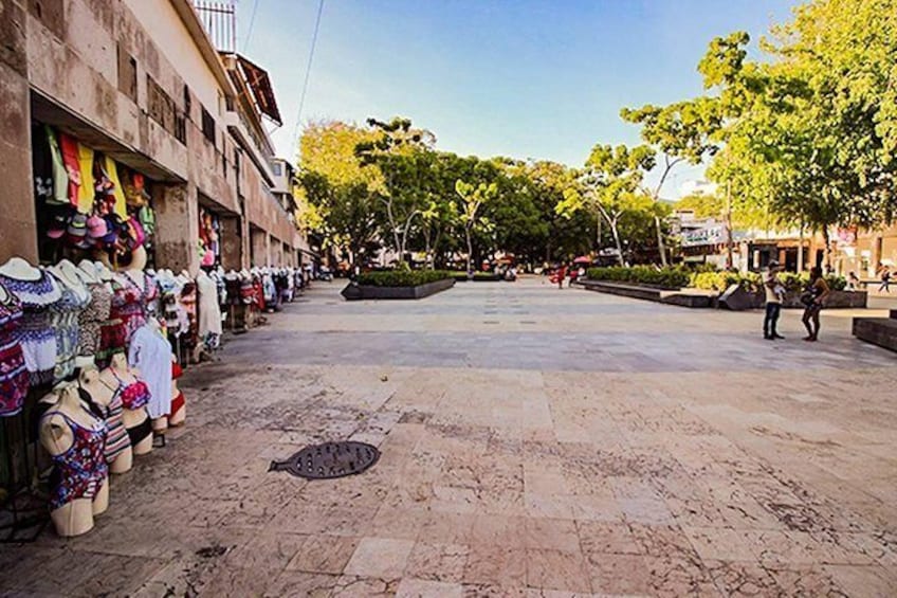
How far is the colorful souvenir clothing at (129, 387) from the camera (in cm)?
369.1
